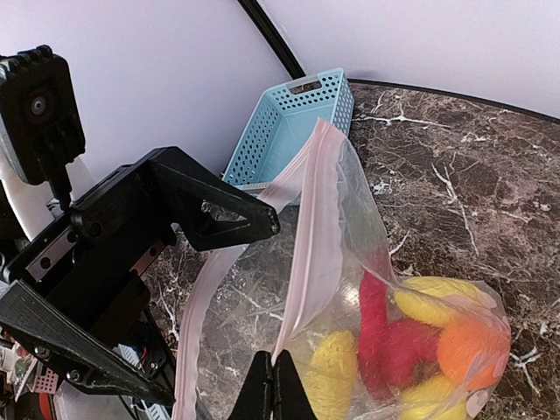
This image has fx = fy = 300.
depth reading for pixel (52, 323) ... 8.2 cm
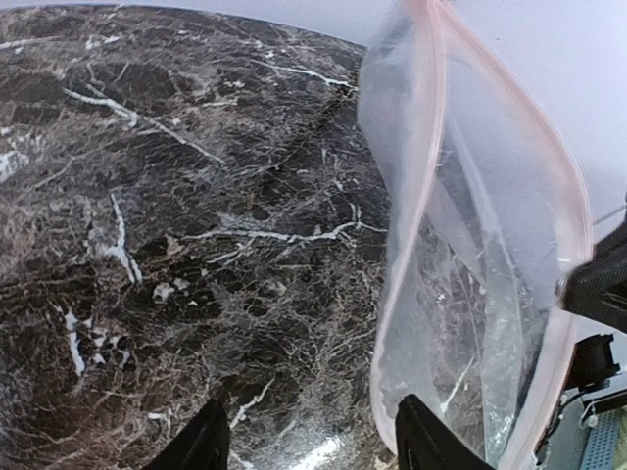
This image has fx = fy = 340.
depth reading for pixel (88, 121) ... 22.9 cm
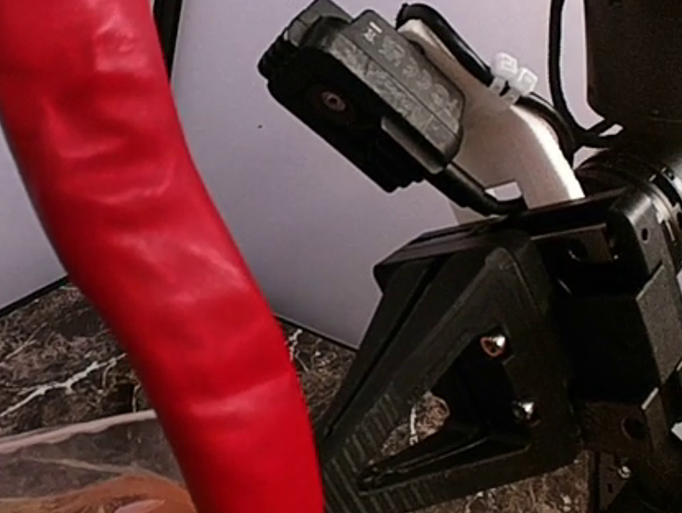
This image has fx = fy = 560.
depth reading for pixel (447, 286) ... 14.3 cm
